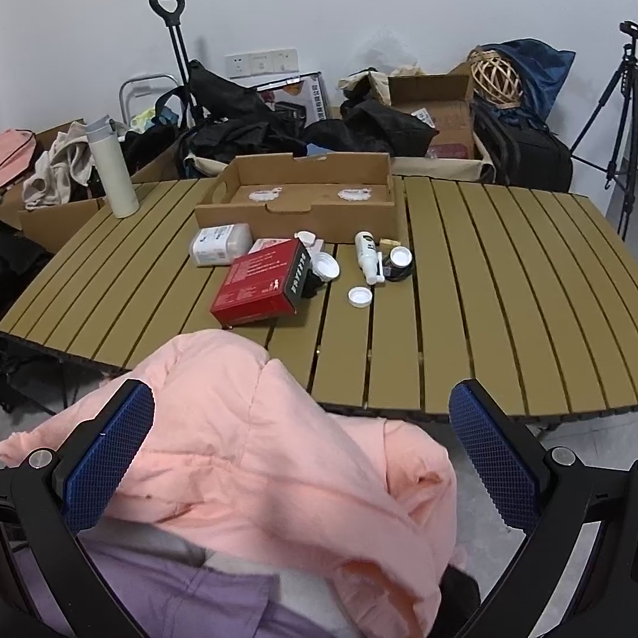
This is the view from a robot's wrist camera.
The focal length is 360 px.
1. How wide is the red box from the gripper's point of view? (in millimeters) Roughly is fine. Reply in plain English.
The width of the red box is 111 millimeters.
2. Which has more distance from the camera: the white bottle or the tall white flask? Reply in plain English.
Of the tall white flask and the white bottle, the more distant from the viewpoint is the tall white flask.
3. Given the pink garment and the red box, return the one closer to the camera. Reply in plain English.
Between the pink garment and the red box, the one that comes first in depth is the pink garment.
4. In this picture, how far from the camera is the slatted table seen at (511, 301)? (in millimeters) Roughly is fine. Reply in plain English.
The picture puts the slatted table at a depth of 412 millimeters.
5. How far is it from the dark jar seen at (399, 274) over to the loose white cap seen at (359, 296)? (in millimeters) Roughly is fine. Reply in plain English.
The distance from the dark jar to the loose white cap is 68 millimeters.
